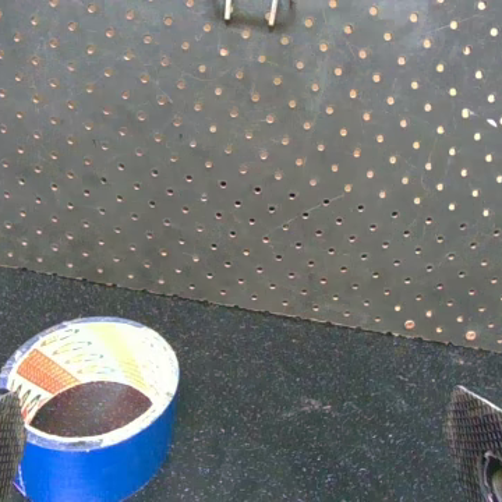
Was the camera aimed too far left to have the tape roll at column 106, row 350 centred?
no
Of the two upright gridlines in a rule-of-thirds overlay, which one, right or left, is more distant from the pegboard at column 382, row 166?
left
If you stood in front of the camera looking at it, would the pegboard at column 382, row 166 be on your left?
yes
The tape roll at column 106, row 350 should sit in the middle of the final image. Trimming is not allowed, only adding canvas: which side, right or left?
left
